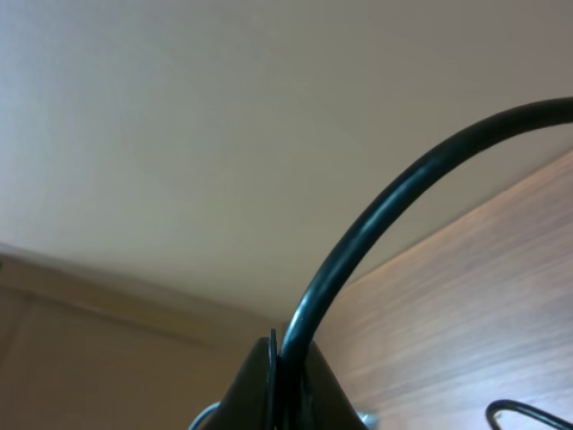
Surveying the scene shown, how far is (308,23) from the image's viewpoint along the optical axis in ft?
1.328

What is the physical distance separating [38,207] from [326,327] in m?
0.643

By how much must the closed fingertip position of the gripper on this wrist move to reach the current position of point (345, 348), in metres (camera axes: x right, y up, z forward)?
(0.121, -0.238, 0.698)

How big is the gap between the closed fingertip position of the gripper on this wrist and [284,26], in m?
0.394

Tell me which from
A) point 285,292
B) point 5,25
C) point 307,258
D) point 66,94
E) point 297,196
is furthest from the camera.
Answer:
point 285,292

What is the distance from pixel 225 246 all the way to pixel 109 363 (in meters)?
0.390

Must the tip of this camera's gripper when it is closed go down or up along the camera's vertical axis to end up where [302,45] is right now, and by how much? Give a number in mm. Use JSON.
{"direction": "up", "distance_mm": 221}

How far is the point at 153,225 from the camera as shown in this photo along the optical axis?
73.8 centimetres

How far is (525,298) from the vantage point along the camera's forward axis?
482 millimetres

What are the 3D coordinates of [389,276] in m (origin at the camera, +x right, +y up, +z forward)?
(0.200, -0.119, 0.749)

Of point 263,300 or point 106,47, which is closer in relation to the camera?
point 106,47

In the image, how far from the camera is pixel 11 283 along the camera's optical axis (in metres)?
0.844

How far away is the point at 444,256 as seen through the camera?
637mm

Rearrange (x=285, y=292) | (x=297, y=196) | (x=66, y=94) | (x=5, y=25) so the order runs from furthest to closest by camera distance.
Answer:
(x=285, y=292), (x=297, y=196), (x=66, y=94), (x=5, y=25)

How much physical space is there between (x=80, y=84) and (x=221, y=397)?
29.33 inches

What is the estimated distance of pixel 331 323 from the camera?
0.881m

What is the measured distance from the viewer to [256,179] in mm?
613

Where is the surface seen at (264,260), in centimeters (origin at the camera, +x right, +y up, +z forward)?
(-4.6, -9.6, 80.9)

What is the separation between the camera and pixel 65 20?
430 mm

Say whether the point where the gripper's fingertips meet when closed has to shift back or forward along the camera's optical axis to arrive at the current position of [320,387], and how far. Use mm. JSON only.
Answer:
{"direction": "back", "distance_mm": 28}

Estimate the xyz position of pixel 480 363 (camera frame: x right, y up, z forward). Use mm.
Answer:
(256, -196, 507)

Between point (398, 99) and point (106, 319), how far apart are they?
2.609 ft

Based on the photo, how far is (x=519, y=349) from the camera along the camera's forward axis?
1.528ft

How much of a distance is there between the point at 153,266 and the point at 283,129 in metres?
0.514

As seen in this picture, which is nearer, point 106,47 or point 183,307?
point 106,47

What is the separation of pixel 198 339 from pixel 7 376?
39.2cm

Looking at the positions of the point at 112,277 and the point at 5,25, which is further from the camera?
the point at 112,277
